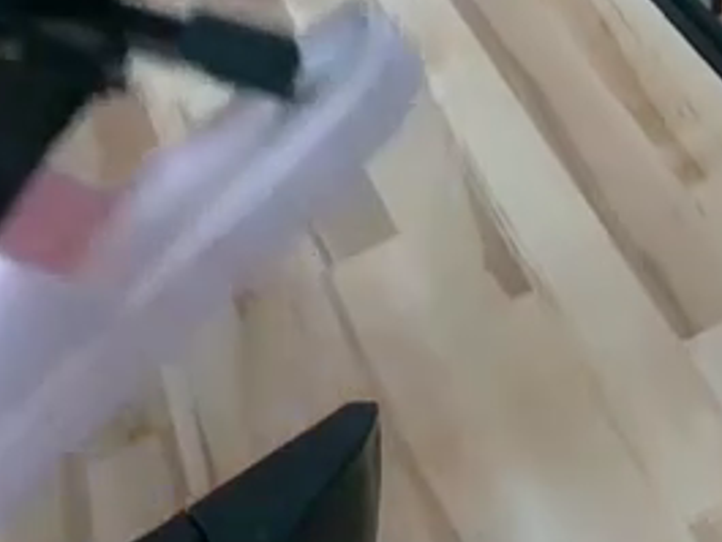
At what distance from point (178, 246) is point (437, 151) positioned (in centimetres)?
21.5

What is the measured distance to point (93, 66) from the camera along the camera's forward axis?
277mm

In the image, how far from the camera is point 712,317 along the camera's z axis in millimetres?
370

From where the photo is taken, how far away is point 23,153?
0.935ft

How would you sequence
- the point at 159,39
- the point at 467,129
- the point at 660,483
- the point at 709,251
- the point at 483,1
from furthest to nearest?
the point at 483,1 → the point at 467,129 → the point at 709,251 → the point at 660,483 → the point at 159,39

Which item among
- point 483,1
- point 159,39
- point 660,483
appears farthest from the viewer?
point 483,1

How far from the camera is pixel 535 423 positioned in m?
0.370

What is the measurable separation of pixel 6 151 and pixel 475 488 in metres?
0.213

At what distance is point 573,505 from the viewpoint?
0.347 m

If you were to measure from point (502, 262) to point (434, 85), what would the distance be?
128mm

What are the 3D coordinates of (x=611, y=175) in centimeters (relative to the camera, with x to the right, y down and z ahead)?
(12.5, -4.7, 42.7)

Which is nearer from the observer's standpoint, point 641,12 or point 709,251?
point 709,251

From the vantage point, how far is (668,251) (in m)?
0.394

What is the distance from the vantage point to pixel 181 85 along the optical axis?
21.84 inches

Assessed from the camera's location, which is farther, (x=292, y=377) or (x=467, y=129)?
(x=467, y=129)

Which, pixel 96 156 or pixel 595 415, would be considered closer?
pixel 595 415

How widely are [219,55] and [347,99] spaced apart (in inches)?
1.54

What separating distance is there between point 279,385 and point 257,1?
0.277m

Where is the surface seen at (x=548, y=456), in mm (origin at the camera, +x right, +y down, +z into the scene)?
(79, 78, 361)

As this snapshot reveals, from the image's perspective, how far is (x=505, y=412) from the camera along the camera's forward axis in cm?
37.7

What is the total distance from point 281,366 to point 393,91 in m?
0.184

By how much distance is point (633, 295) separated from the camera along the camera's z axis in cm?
38.8

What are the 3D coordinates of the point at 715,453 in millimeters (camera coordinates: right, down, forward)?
(143, 74, 339)
